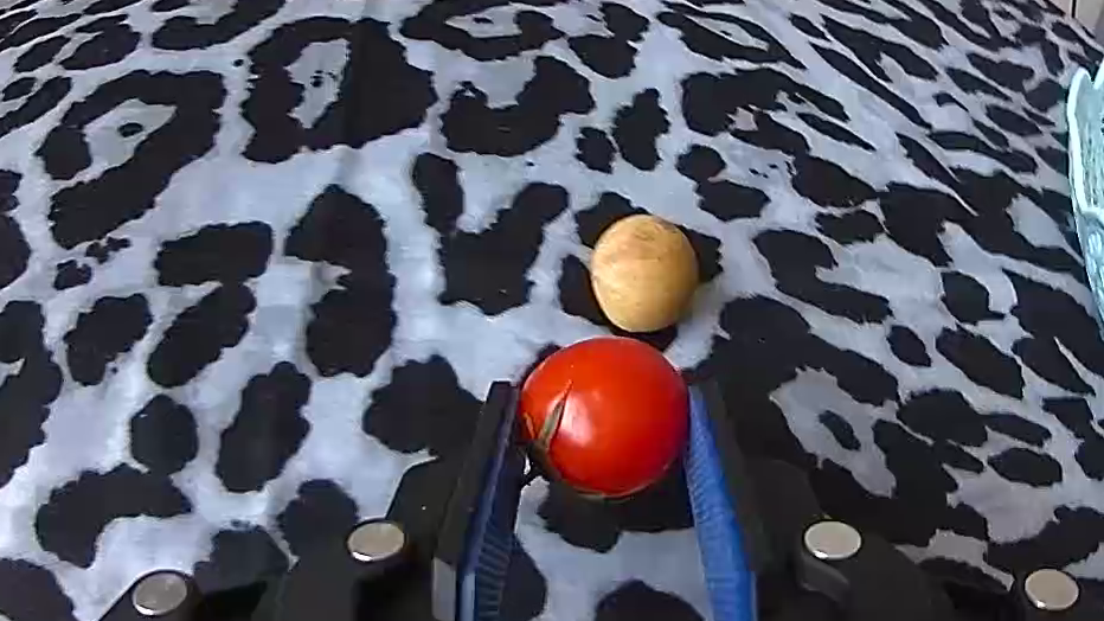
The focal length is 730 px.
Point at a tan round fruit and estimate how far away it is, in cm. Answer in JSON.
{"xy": [641, 260], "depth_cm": 17.2}
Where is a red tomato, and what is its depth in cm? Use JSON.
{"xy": [608, 409], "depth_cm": 10.9}
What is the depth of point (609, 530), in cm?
14.3
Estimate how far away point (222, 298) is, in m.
0.17
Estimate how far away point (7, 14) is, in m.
0.25
